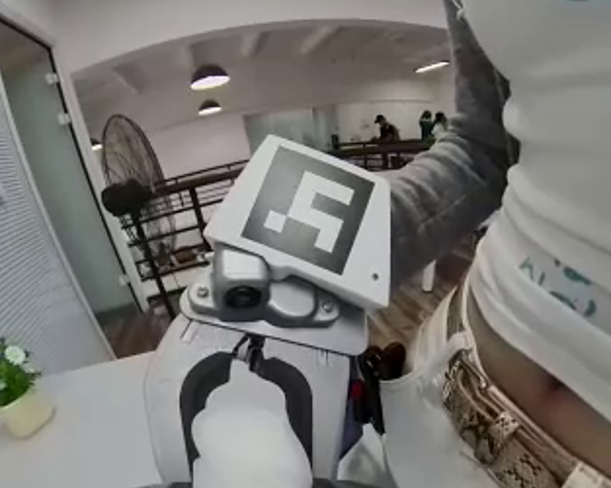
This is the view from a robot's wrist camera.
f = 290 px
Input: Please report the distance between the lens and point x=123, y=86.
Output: I'd say 266.9 cm.
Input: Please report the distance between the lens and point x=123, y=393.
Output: I'd say 43.5 cm.
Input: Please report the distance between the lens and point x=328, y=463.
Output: I'd say 12.1 cm.
